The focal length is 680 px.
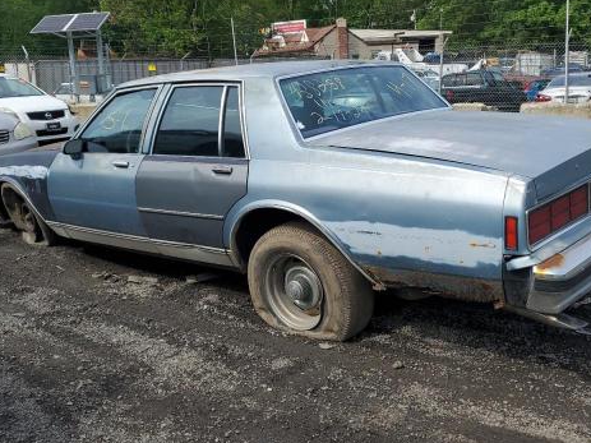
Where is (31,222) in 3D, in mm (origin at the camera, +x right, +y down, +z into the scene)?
(-2480, 10, 6386)

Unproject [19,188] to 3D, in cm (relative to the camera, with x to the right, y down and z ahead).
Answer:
(-245, -30, 603)

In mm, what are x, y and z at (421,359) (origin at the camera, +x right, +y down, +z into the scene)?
(705, 767, 3813)

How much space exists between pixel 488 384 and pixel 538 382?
254 millimetres

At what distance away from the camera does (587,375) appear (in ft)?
11.5

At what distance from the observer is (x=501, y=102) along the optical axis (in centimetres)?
1695

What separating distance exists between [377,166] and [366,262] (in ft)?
1.69

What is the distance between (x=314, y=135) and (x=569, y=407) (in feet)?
6.52

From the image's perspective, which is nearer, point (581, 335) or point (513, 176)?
point (513, 176)

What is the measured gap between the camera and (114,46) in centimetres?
3892

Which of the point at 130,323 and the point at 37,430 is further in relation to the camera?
the point at 130,323

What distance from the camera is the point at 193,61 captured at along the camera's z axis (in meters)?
23.4

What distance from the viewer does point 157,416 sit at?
3.36 metres

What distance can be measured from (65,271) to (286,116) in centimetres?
270

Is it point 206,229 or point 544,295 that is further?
point 206,229

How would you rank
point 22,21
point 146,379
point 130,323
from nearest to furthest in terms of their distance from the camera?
1. point 146,379
2. point 130,323
3. point 22,21

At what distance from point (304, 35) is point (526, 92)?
72.0ft

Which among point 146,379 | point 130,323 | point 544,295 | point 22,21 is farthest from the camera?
point 22,21

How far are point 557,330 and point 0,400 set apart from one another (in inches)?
124

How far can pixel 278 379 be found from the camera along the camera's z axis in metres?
3.66

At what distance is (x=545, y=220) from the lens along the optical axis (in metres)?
3.23

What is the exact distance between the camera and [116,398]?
356 cm

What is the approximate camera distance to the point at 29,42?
61335 mm
